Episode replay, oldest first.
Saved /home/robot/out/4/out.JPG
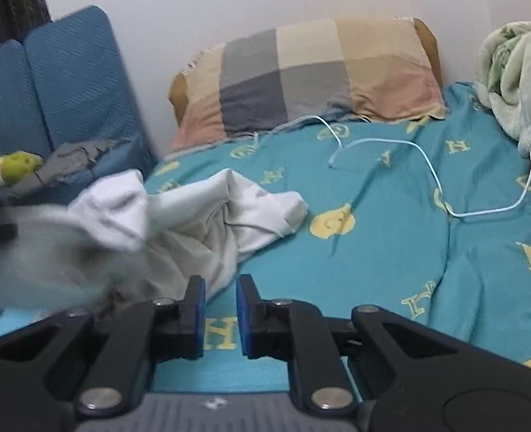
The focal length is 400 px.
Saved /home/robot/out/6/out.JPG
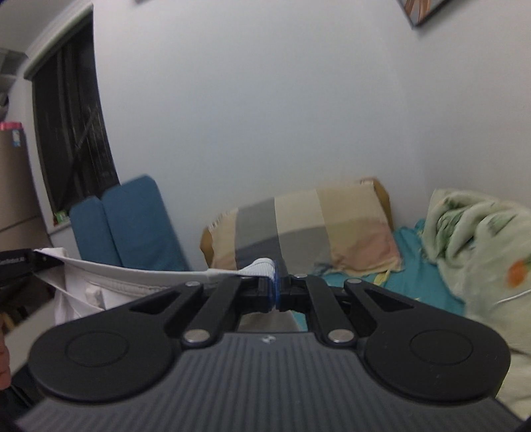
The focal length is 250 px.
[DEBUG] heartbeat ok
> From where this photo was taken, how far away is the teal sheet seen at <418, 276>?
About 583 mm.
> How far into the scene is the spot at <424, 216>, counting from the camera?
About 1090 mm.
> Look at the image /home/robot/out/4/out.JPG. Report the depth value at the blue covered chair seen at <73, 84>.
About 1274 mm.
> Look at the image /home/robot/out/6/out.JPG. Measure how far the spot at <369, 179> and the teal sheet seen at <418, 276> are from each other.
About 572 mm.
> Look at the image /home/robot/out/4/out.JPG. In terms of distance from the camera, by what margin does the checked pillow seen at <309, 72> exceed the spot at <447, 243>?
About 544 mm.
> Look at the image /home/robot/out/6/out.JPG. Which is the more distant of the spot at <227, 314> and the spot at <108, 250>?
The spot at <108, 250>.
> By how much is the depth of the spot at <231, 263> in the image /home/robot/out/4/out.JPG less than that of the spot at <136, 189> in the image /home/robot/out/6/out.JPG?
712 mm.
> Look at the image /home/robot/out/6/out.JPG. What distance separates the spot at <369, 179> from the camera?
About 1055 mm.
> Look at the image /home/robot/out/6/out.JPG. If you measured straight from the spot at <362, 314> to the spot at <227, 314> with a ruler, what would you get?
About 43 mm.
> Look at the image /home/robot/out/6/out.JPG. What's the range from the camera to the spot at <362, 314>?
About 70 mm.
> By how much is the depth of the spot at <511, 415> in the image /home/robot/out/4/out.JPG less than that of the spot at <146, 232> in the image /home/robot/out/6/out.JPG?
1142 mm.
